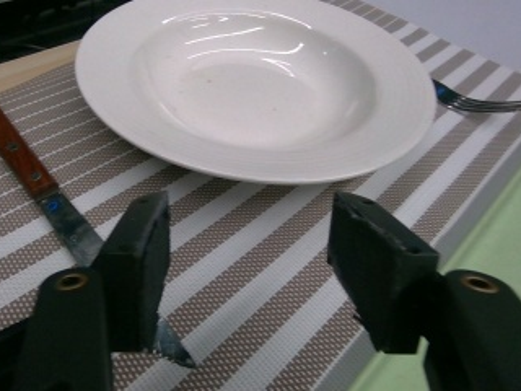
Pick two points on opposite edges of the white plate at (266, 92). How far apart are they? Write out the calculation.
Physical span: about 19.3 cm
Edge pixels: (82, 92), (432, 92)
Span in pixels = 432 - 82 = 350 px
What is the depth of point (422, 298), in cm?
7.1
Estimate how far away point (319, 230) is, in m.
0.176
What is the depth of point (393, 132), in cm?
18.2
